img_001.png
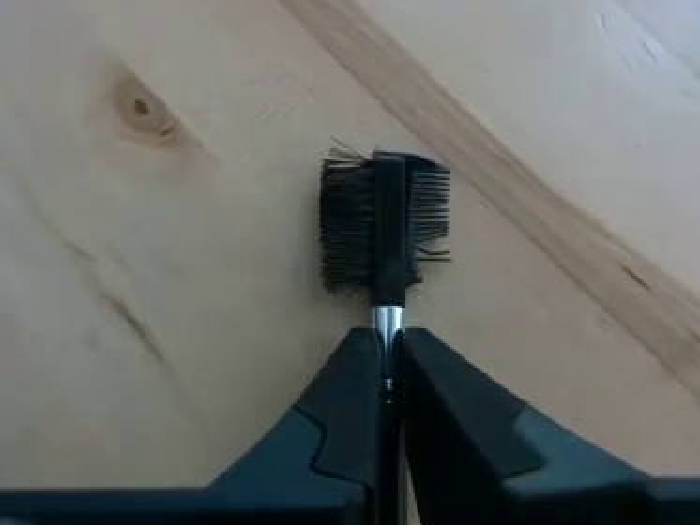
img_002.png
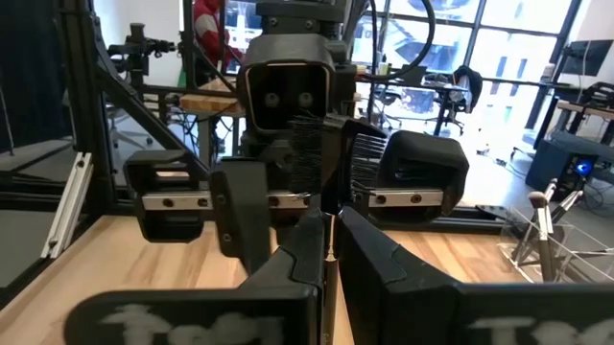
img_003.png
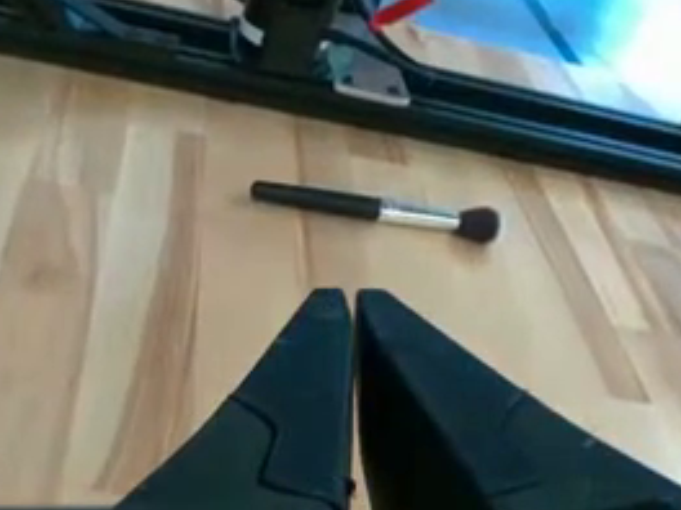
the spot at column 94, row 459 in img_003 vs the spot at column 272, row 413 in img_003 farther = spot at column 94, row 459 in img_003
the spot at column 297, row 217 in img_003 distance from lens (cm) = 43.7
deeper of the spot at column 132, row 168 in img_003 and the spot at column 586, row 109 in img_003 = spot at column 586, row 109 in img_003
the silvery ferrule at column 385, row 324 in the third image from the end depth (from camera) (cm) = 10.3
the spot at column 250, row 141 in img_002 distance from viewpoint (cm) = 18.6
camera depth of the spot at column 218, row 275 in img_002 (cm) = 40.2
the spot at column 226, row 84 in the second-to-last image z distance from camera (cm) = 163.1
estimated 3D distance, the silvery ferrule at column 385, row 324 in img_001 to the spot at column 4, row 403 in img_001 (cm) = 6.3
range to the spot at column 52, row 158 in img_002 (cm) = 266.6
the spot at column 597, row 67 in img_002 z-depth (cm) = 308.5
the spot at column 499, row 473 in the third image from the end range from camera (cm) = 6.0
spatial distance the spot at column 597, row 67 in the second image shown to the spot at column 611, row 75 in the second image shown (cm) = 14.0
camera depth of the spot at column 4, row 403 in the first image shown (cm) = 9.7
